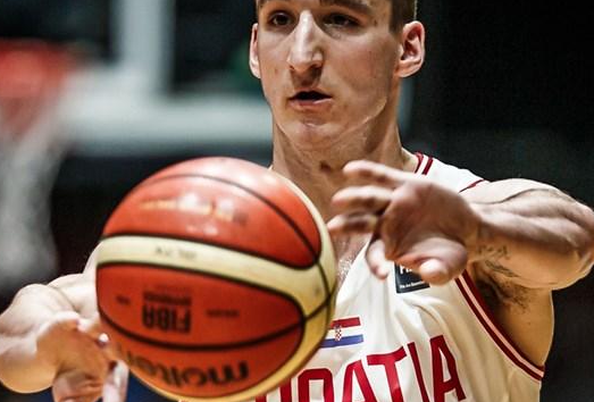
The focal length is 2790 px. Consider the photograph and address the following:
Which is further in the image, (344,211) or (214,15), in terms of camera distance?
(214,15)

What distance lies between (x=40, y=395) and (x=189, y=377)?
16487 mm

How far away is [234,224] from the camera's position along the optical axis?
5.22 metres

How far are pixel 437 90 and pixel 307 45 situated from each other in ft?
28.7

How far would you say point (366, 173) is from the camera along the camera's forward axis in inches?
193

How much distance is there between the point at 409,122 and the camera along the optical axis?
45.2ft

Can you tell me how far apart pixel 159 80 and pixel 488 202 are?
9.30 m

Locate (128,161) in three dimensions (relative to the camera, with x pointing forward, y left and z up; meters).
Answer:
(14.83, 0.90, 0.21)

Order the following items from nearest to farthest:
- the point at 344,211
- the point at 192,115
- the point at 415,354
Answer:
the point at 344,211
the point at 415,354
the point at 192,115

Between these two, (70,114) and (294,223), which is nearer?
(294,223)

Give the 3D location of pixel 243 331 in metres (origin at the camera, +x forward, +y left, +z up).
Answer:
(5.15, 0.10, -0.24)

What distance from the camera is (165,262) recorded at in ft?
17.1

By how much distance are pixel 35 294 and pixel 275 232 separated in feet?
4.00

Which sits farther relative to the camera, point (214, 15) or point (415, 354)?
point (214, 15)

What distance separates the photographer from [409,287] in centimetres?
608

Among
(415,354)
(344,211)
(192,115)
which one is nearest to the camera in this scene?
(344,211)

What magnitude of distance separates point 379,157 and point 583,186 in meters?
13.6

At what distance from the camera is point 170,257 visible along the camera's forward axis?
17.1 feet

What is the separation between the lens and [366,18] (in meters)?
6.32

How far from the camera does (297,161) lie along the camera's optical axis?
6.54 metres

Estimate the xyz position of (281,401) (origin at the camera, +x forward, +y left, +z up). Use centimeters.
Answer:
(604, 3, -43)

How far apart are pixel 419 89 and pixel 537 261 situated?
28.7 feet

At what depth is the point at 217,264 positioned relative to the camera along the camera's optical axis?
203 inches
